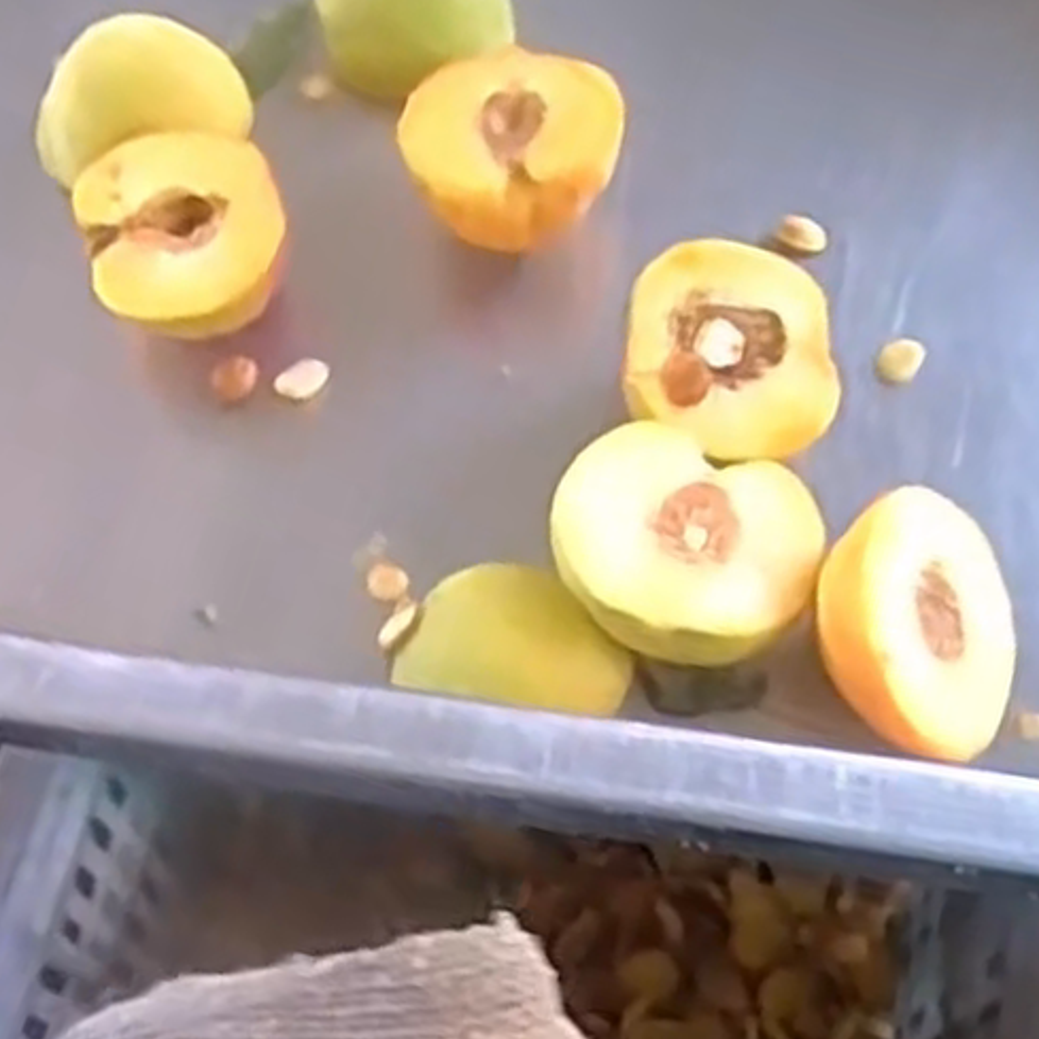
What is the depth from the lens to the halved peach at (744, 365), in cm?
40.6
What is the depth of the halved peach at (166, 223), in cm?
41.6
